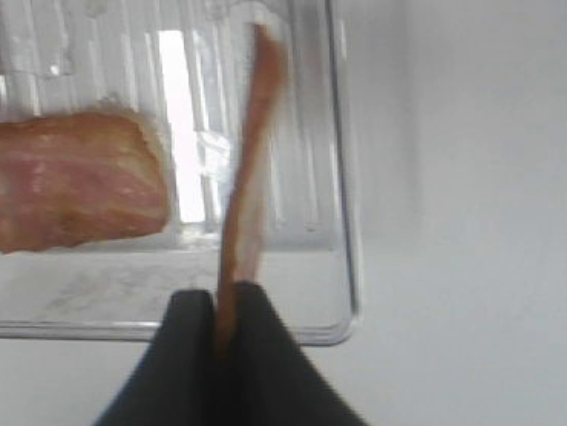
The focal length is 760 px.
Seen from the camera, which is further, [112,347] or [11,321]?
[112,347]

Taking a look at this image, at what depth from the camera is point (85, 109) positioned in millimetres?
244

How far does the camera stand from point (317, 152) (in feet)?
0.775

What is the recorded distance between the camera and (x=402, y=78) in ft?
0.736

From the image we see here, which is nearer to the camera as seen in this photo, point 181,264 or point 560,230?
point 560,230

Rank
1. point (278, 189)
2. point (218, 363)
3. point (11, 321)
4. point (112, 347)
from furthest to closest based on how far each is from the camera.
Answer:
point (112, 347) → point (278, 189) → point (11, 321) → point (218, 363)

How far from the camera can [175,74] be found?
0.235 meters

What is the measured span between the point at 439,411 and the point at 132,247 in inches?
4.36

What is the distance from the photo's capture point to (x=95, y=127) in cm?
23.9

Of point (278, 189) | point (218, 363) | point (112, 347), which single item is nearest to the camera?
point (218, 363)

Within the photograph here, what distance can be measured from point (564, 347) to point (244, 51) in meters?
0.129

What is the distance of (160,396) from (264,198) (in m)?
0.159

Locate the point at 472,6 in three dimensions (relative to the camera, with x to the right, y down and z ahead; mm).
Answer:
(52, -57, 215)

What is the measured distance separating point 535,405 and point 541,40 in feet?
0.363

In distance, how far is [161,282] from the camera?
23.8cm

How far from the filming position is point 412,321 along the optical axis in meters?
0.248

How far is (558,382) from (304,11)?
0.134 metres

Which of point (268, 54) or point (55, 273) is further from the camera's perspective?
point (55, 273)

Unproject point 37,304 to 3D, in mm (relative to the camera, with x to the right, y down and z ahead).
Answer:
(-74, 28, 230)

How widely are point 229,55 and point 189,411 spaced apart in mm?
162

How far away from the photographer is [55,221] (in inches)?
9.99

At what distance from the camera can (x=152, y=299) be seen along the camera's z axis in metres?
0.227

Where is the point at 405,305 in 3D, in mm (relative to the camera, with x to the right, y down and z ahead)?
(37, 28, 247)
